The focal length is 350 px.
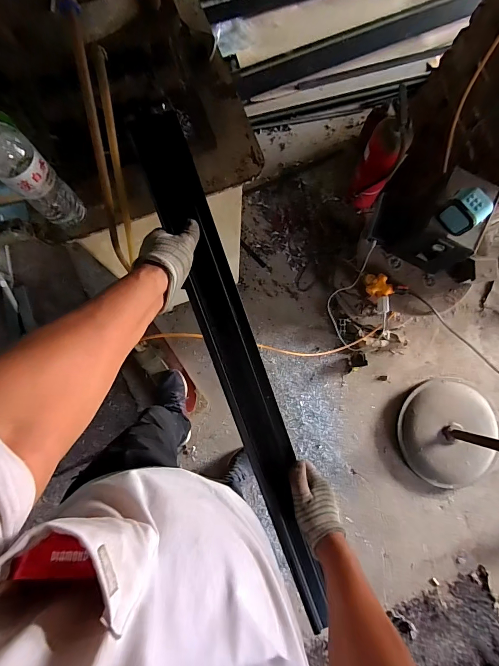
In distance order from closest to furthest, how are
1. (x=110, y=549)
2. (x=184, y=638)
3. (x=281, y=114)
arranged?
(x=110, y=549)
(x=184, y=638)
(x=281, y=114)

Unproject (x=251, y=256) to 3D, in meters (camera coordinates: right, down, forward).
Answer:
(0.009, -0.321, 1.455)

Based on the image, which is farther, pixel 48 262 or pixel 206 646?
pixel 48 262

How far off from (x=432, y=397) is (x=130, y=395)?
119.5cm

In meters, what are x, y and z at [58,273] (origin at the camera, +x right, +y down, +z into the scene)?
(-0.758, -0.238, 1.378)

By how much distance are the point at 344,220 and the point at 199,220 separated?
1118 mm

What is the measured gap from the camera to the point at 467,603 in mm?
1346

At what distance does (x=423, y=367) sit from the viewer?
141.5 cm

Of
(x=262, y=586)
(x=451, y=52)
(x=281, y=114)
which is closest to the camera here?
(x=262, y=586)

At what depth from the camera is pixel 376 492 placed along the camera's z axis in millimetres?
1373

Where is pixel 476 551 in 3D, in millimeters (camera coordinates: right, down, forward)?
(906, 870, 1382)

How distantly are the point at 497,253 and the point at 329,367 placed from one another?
884mm

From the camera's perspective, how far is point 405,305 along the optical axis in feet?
3.586

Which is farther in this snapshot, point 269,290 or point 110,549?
point 269,290

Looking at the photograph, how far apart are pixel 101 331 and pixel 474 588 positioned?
1757 mm

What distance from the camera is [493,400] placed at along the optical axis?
1428mm

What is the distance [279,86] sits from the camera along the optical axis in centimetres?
155.6

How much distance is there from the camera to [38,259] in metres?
1.346

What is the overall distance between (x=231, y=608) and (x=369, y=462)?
49.32 inches

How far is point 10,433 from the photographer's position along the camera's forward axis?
9.51 inches

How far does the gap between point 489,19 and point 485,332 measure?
106.8cm

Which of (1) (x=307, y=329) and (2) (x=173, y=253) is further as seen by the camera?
(1) (x=307, y=329)

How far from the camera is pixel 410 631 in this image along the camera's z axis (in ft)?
4.284
